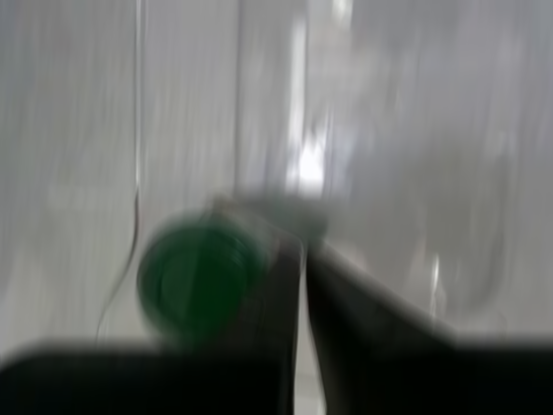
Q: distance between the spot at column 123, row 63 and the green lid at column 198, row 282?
18.4 cm
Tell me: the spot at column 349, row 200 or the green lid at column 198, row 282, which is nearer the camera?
The green lid at column 198, row 282 is the nearer one.
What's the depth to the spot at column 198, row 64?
The depth is 22.5 cm.
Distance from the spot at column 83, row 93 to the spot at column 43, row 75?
Best guess: 3.5 cm.
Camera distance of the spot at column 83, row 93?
That's 24.6 cm.
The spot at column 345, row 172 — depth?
Close to 20.9 cm.
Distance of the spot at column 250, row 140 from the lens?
It's about 22.1 cm away.
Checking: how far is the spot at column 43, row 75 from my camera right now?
It's about 25.3 cm away.
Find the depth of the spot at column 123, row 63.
23.7 cm from the camera.
